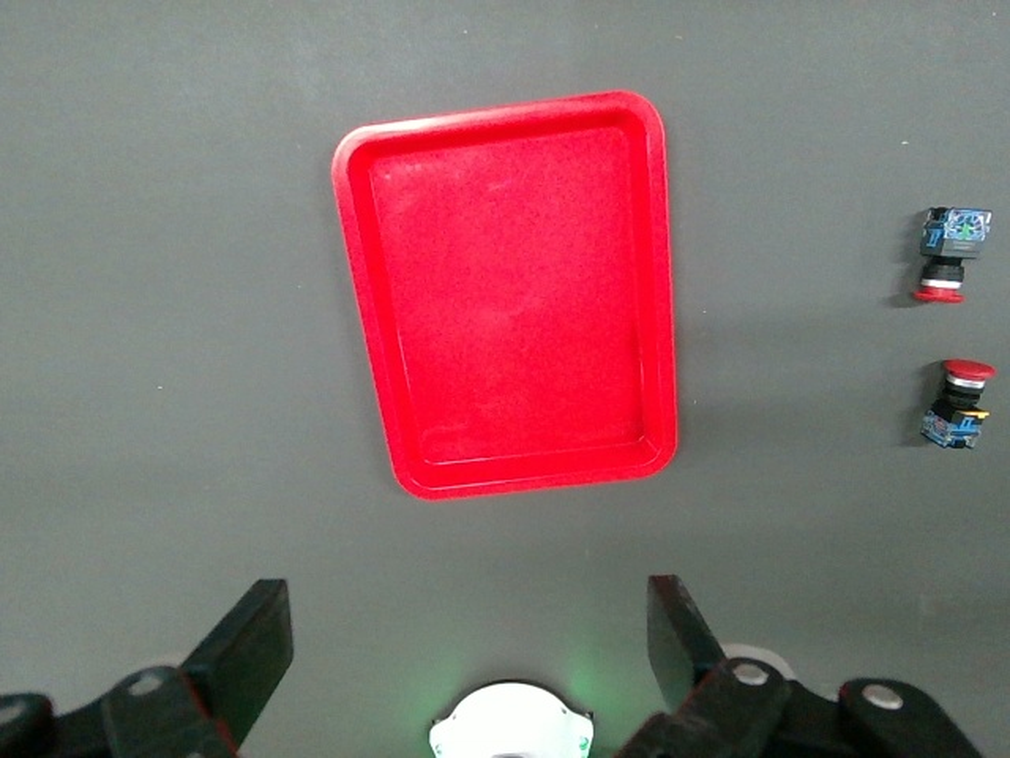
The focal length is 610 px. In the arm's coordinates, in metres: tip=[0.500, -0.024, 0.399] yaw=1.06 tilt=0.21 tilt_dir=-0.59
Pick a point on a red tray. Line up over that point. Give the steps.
Red tray: pixel (513, 302)
Spot straight below the gripper: (504, 321)
Offset right in the picture ≈ 0.009 m
Offset up in the picture ≈ 0.017 m
Picture right, in the arm's axes = (cos(yaw), sin(yaw)) = (cos(1.06), sin(1.06)) = (0.489, 0.872)
Picture up, in the arm's axes = (-sin(yaw), cos(yaw)) = (-0.872, 0.489)
Move = offset right · picture right + offset up · picture up = 0.009 · (0.489, 0.872) + 0.017 · (-0.872, 0.489) = (-0.010, 0.016) m
New position = tip + move = (0.500, -0.024) + (-0.010, 0.016) = (0.490, -0.008) m
Length of the move = √((-0.010)² + 0.016²) = 0.019 m
Already lined up (within 0.02 m)? 0.019 < 0.02, so yes
